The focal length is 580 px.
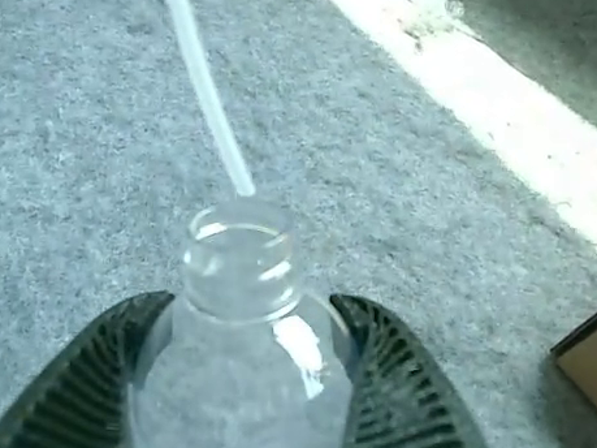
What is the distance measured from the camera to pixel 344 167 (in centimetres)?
26.8

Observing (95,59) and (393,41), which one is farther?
(393,41)

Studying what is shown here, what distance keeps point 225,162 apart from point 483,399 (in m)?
0.136

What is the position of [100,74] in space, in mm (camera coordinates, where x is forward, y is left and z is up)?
(274, 95, 71)

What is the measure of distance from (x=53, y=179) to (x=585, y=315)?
0.223 meters

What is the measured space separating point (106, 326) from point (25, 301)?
11.6 centimetres

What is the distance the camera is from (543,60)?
0.347 metres

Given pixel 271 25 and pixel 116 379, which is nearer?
pixel 116 379

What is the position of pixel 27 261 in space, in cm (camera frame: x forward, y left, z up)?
(21.3, 9.9, -1.4)

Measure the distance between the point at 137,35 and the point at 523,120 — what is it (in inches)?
8.10

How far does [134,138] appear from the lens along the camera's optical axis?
0.255m

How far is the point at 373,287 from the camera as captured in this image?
234mm

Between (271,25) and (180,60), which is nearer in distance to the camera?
(180,60)

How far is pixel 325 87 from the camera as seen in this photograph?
298 millimetres

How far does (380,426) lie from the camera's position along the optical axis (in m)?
0.089

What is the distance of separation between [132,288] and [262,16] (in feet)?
0.599

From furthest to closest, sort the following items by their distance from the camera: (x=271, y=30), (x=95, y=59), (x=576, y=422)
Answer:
(x=271, y=30), (x=95, y=59), (x=576, y=422)

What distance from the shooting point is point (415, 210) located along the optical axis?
0.261 meters

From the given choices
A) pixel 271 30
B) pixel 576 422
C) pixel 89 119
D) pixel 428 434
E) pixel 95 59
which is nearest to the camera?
pixel 428 434

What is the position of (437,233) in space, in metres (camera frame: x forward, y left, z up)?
(0.256, -0.060, -0.004)

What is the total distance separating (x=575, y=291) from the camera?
25.2cm

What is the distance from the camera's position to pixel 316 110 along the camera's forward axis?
287 mm

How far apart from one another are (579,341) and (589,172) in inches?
4.54
